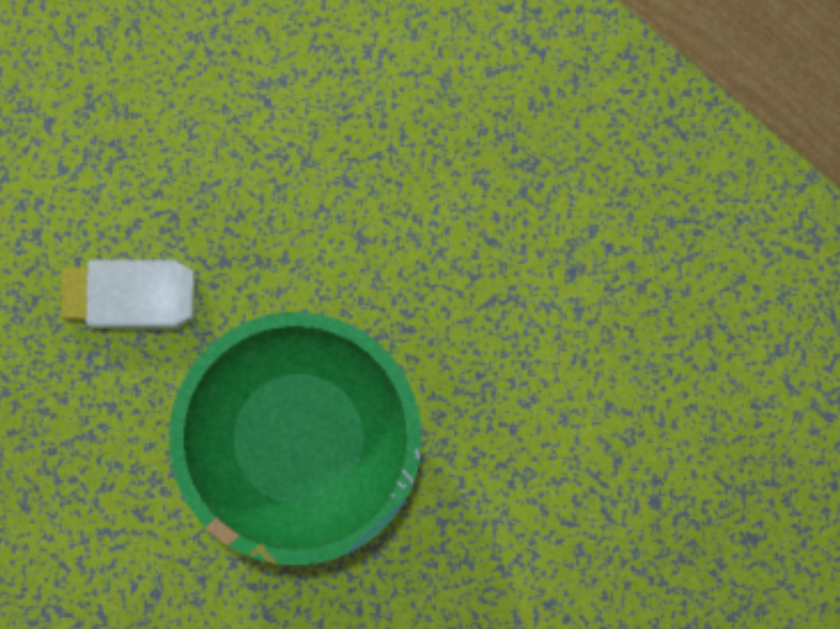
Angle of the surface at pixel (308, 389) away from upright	89°
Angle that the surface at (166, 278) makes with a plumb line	89°
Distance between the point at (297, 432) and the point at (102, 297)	8.5 centimeters
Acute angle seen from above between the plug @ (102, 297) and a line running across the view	0°
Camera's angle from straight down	9°
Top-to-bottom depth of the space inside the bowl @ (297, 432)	2.7 centimeters
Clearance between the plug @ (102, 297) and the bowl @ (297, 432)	2.3 centimeters
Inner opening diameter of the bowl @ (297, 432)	7.4 centimeters
